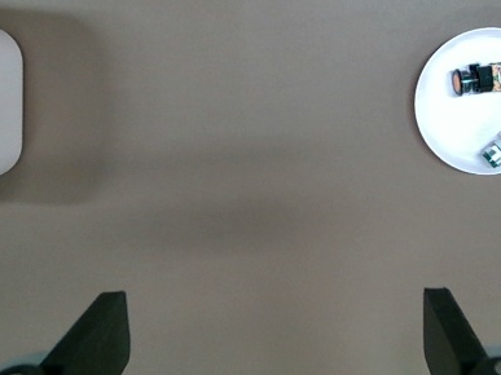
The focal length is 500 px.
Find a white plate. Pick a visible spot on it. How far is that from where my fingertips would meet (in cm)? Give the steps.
Where the fingertips would meet: at (275, 299), depth ≈ 16.4 cm
White plate: at (456, 124), depth ≈ 64.3 cm
Forward = object depth − fingertip depth = 64.3 − 16.4 = 47.9 cm
Right of the fingertips ≈ 20.1 cm
Down from the fingertips ≈ -5.0 cm
Total distance = √(forward² + right² + down²) = √(47.9² + 20.1² + (-5.0)²) = 52.2 cm
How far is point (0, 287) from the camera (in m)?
0.692
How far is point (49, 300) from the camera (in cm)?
69.3
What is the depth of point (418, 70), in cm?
64.1
